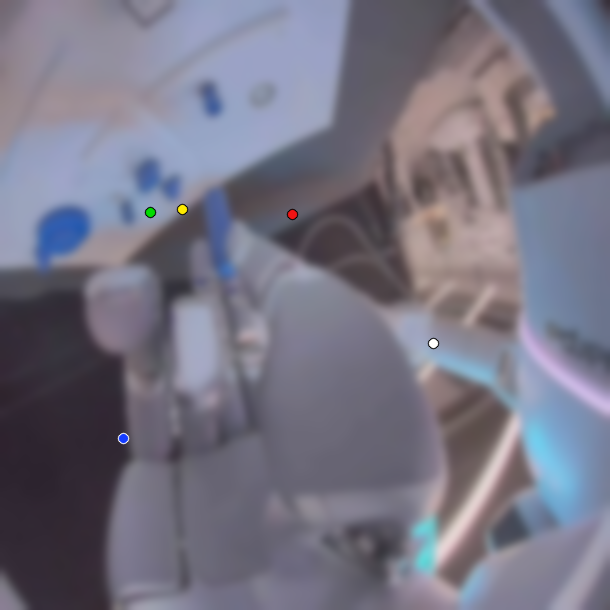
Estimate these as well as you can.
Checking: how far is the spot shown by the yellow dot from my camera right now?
About 25.6 cm from the camera.
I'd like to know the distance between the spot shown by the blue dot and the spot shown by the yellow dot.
It's about 71.8 cm.
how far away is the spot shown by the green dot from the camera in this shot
The spot shown by the green dot sits about 21.1 cm away.
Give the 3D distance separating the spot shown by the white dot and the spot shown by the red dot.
About 44.3 cm apart.
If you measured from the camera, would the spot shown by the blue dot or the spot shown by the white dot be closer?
The closer one is the spot shown by the white dot.
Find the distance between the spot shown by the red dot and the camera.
About 56.0 cm.
